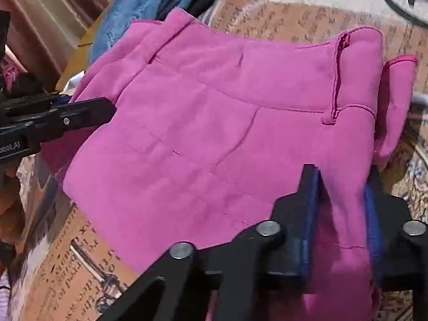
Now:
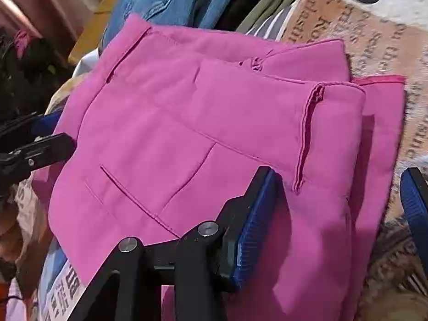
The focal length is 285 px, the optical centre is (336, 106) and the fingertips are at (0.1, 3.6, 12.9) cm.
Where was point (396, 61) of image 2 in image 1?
[282, 27]
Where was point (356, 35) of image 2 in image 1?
[258, 16]
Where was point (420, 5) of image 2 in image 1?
out of view
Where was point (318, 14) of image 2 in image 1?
[234, 6]
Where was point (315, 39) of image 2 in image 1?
[233, 22]
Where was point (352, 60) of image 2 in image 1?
[256, 31]
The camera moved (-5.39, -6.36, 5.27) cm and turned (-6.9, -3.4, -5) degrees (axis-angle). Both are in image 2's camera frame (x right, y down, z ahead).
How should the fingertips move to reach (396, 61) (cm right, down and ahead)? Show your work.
Match in image 1: (282, 27)
Lens distortion: small
Corrected for the turn = (282, 27) rotated by (6.9, 3.4, 5) degrees = (306, -14)
Parallax in x = 306 - 396 = -90 px
Pixels from centre = 306 - 336 = -30 px
Depth = (focal length · move right - pixels from centre · move ahead) / parallax = (285 · (-5.39) - (-30) · 5.27) / (-90) = (-1536.15 - (-158.1)) / (-90) = -1378.05 / (-90) = 15.3 cm
Right of the camera = (x - centre x) · depth / focal length = (396 - 336) · 15.3 / 285 = 3.2 cm
Down from the camera = (y - centre y) · depth / focal length = (61 - 106) · 15.3 / 285 = -2.4 cm
Offset = (right, down, depth) - fingertips = (3.2, -2.4, 15.3) - (0.1, 3.6, 12.9) = (3.1, -6.0, 2.4) cm
Between the fingers? no
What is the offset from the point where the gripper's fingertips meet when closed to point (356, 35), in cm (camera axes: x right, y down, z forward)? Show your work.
Match in image 1: (258, 16)
Lens distortion: too large to triangulate
Depth by eye ≈ 15.4 cm
Right of the camera = (x - centre x) · depth / focal length = (356 - 336) · 15.4 / 285 = 1.1 cm
Down from the camera = (y - centre y) · depth / focal length = (35 - 106) · 15.4 / 285 = -3.8 cm
Offset = (right, down, depth) - fingertips = (1.1, -3.8, 15.4) - (0.1, 3.6, 12.9) = (1.0, -7.4, 2.5) cm
Between the fingers? no
